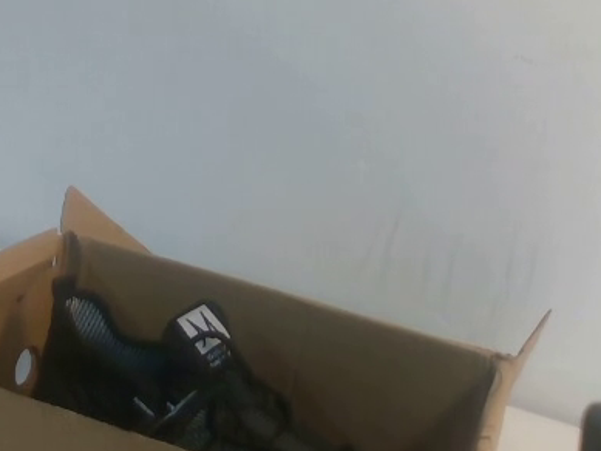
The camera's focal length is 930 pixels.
the spot at pixel [56, 354] or the spot at pixel [232, 190] nearer to camera
spot at pixel [56, 354]
Give me the difference in range between the spot at pixel [458, 255] and the spot at pixel [64, 243], the first being farther. I need it in meters. Leave out the unit.
0.141
How far away from the viewer does the spot at pixel [558, 413] sit in meters? Leave out the unit.
0.789
How far does the spot at pixel [356, 383] lie from the point of view of this shot in meters? Leave out the unit.
0.611
